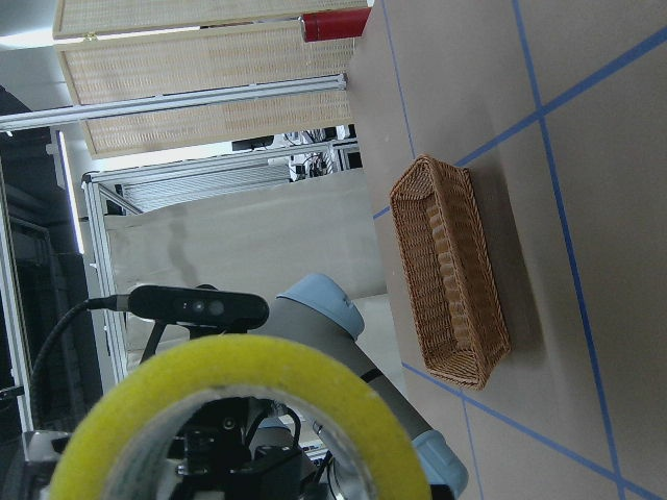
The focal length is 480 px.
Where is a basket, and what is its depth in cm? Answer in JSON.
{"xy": [420, 205], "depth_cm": 88.8}
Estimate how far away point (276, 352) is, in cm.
8.7
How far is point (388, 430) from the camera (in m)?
0.09
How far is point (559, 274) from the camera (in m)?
0.55
